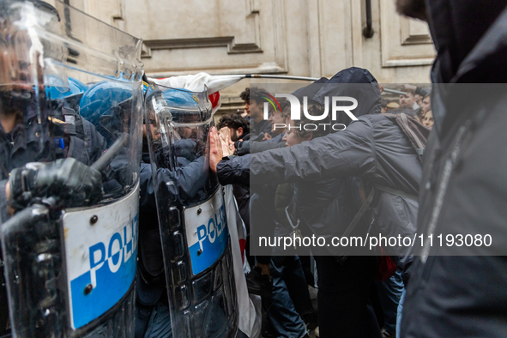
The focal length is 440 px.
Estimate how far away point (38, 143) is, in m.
1.043
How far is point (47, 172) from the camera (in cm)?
104.3
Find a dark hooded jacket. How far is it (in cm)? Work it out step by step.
Position in the image: (347, 155)
Opposite edges: (220, 162), (419, 162)
Size in pixels = 419 − 220 = 199 px
True size ≈ 81.7 cm
Distance from the camera = focal length × true size ÷ size in pixels = 440 × 81.7 ÷ 199 = 180.6 cm
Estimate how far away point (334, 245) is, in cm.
204.7
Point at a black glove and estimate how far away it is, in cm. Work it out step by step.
Position in the image: (56, 183)
Opposite edges: (9, 183), (101, 183)
Size in pixels = 101 − 9 = 92 px
True size ≈ 22.0 cm
Distance from the camera = focal length × true size ÷ size in pixels = 440 × 22.0 ÷ 92 = 105.2 cm
